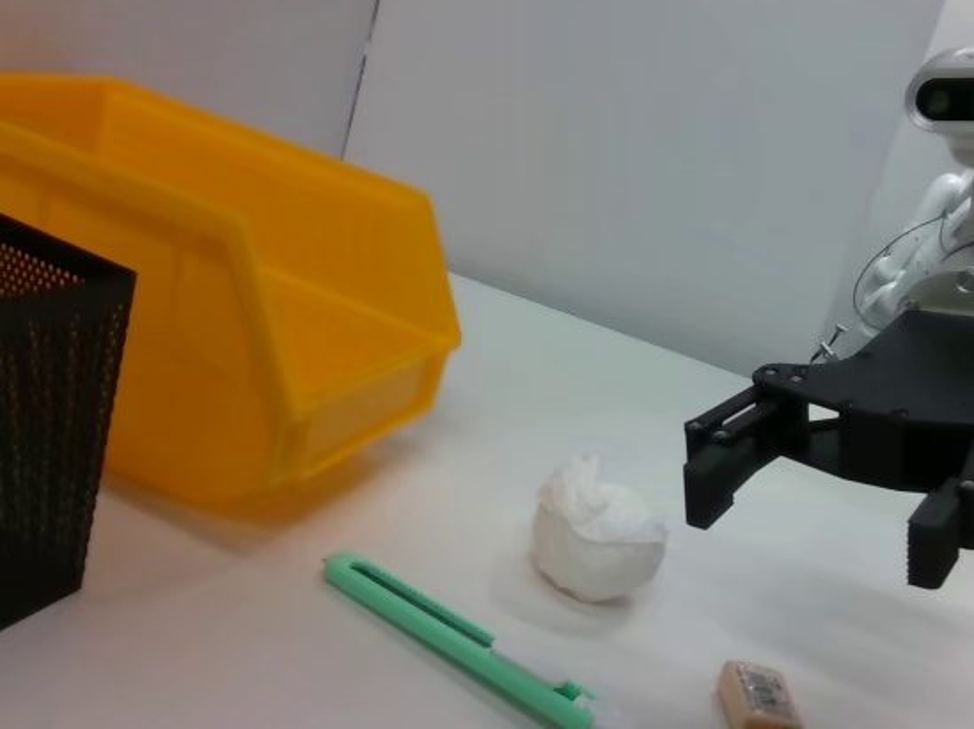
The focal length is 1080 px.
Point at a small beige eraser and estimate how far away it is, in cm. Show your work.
Position in the image: (769, 697)
Opposite edges: (717, 694), (788, 694)
Span in pixels = 788 - 717 = 71 px
Real span ≈ 2.5 cm
Distance from the camera = focal length · real span / span in pixels = 1080 · 2.5 / 71 = 38.0 cm
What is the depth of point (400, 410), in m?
0.470
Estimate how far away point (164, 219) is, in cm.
38.2
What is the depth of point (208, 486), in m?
0.400
